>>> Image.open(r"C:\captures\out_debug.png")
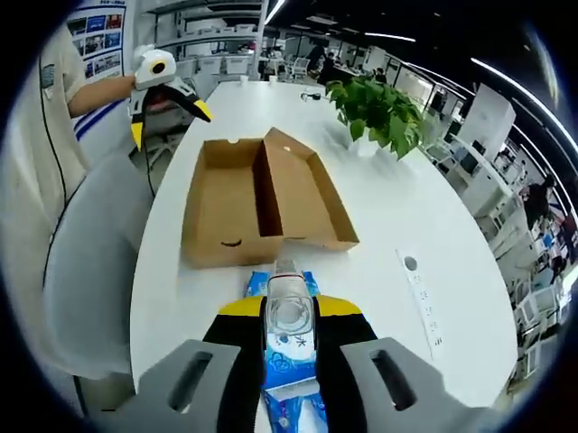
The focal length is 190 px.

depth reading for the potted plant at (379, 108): 468 millimeters
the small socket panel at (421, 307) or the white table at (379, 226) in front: The small socket panel
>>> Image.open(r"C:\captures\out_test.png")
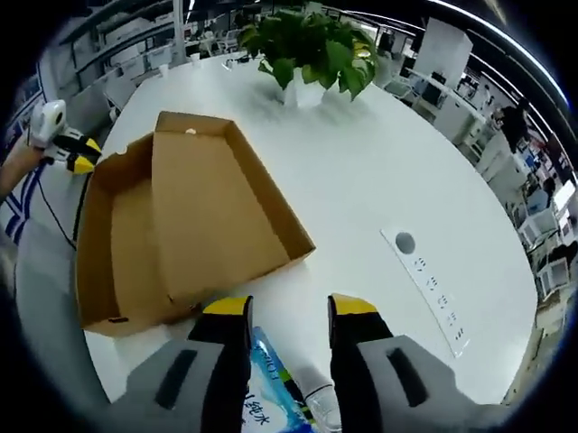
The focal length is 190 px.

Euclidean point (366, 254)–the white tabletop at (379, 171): 190 millimeters
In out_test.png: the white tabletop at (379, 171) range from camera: 356 millimeters
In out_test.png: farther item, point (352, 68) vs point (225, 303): Point (352, 68)
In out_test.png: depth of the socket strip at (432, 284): 231 millimeters
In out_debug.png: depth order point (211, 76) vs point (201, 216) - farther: Point (211, 76)
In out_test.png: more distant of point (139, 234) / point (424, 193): Point (424, 193)
